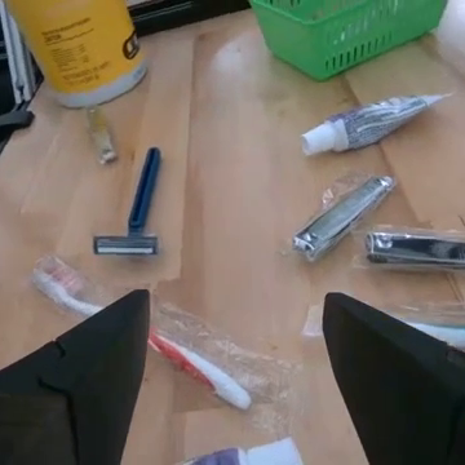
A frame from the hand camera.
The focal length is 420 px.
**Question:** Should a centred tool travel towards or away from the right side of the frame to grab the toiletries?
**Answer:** towards

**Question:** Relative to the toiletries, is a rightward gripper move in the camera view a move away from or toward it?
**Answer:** toward

